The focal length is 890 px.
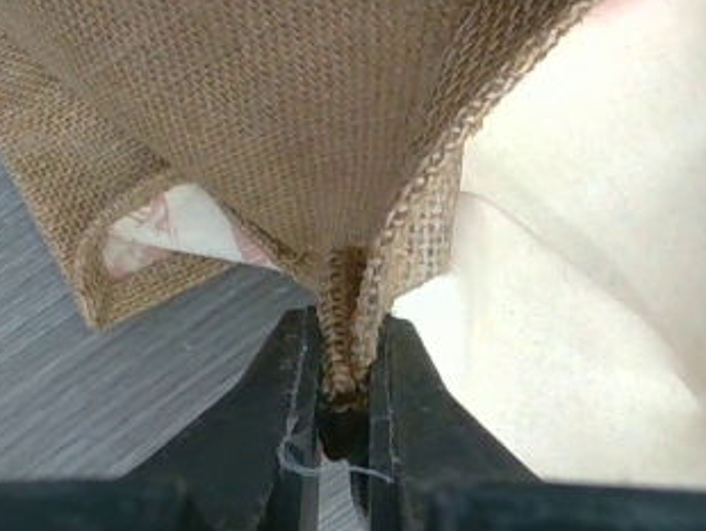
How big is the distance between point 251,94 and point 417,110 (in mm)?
30

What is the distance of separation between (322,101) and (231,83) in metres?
0.02

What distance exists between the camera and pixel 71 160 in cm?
25.8

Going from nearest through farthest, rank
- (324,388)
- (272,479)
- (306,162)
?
(272,479) → (324,388) → (306,162)

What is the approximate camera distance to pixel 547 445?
8.75 inches

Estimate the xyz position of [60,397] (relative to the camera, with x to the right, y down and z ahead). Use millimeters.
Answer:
(-92, 41, 281)

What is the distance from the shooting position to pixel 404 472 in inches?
3.25

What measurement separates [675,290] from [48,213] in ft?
0.60

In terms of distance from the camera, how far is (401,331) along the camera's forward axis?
133 mm

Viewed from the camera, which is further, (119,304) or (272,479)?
(119,304)

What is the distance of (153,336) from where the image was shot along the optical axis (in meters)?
0.28

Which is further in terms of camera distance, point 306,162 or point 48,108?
point 48,108

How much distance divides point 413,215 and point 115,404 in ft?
0.59

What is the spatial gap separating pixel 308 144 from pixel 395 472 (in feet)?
0.24

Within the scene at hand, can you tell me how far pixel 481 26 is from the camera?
113 mm

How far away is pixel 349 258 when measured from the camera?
0.458 ft

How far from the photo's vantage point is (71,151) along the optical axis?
258 mm

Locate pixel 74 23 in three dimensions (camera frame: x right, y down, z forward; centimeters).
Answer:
(-4.7, -4.1, 14.9)

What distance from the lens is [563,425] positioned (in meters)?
0.23

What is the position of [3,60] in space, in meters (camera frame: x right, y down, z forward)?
(-0.103, -0.060, 0.258)

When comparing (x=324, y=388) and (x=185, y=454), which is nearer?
(x=185, y=454)

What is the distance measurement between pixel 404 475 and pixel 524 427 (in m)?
0.15

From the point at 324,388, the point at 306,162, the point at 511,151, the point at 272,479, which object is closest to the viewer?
the point at 272,479
